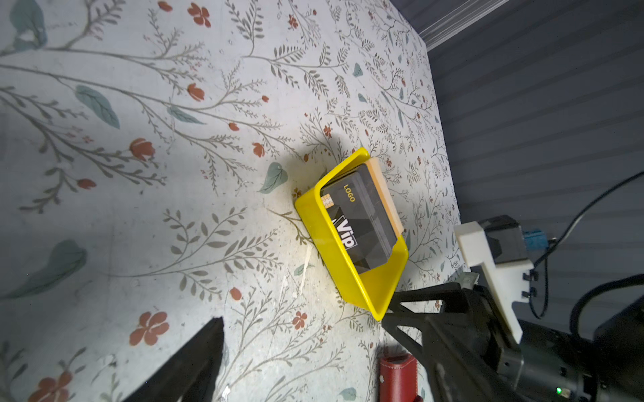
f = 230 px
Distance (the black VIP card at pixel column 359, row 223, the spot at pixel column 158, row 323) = 154 millimeters
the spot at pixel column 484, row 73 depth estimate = 575 millimeters
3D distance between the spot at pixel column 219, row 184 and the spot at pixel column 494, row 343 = 242 millimeters
